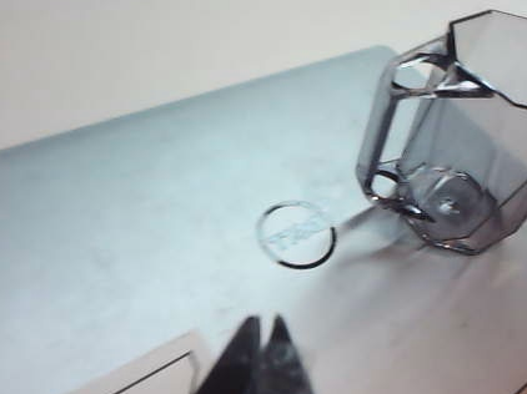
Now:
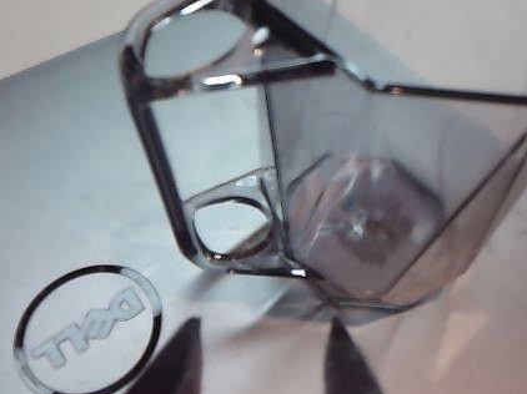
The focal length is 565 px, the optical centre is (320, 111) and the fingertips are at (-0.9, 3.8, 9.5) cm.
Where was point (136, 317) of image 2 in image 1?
[322, 231]
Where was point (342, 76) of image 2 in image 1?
[497, 97]
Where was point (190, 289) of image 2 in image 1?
[348, 224]
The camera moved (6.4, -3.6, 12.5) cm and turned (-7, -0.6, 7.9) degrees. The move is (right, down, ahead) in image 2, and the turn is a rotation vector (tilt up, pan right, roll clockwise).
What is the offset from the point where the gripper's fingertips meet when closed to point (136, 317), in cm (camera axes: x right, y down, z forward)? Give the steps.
Same point in image 1: (322, 231)
Lens distortion: small
Corrected for the turn = (322, 231) rotated by (7, 0.6, -7.9) degrees = (339, 159)
Parallax in x = 339 − 136 = 203 px
Pixels from centre = 339 − 320 = 19 px
Depth = (focal length × move right − pixels from centre × move ahead) / parallax = (565 × 6.4 − 19 × 12.5) / 203 = (3616 − 237.5) / 203 = 3378.5 / 203 = 16.6 cm
Right of the camera = (x − centre x) × depth / focal length = (136 − 320) × 16.6 / 565 = -5.4 cm
Down from the camera = (y − centre y) × depth / focal length = (317 − 111) × 16.6 / 565 = 6.1 cm
Offset = (right, down, depth) − fingertips = (-5.4, 6.1, 16.6) − (-0.9, 3.8, 9.5) = (-4.5, 2.3, 7.1) cm
Would the fingertips close on that exact spot? no
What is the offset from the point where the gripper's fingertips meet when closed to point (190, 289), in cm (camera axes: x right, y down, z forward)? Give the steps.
Same point in image 1: (348, 224)
Lens distortion: small
Corrected for the turn = (348, 224) rotated by (7, 0.6, -7.9) degrees = (364, 149)
Parallax in x = 364 − 190 = 174 px
Pixels from centre = 364 − 320 = 44 px
Depth = (focal length × move right − pixels from centre × move ahead) / parallax = (565 × 6.4 − 44 × 12.5) / 174 = (3616 − 550) / 174 = 3066 / 174 = 17.6 cm
Right of the camera = (x − centre x) × depth / focal length = (190 − 320) × 17.6 / 565 = -4.0 cm
Down from the camera = (y − centre y) × depth / focal length = (289 − 111) × 17.6 / 565 = 5.5 cm
Offset = (right, down, depth) − fingertips = (-4.0, 5.5, 17.6) − (-0.9, 3.8, 9.5) = (-3.1, 1.7, 8.1) cm
Would the fingertips close on that exact spot? no
